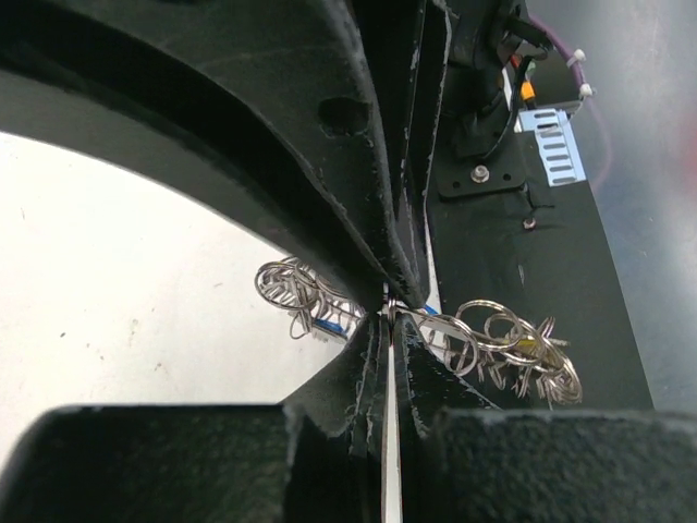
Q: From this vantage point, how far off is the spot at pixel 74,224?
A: 0.417 metres
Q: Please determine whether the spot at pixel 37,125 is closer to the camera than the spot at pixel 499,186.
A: yes
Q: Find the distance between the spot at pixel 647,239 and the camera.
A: 0.328 metres
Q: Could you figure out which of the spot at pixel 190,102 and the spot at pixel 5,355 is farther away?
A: the spot at pixel 5,355
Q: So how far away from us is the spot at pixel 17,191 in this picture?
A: 0.440 metres
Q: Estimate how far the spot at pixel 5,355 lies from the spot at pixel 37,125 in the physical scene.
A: 0.395 metres
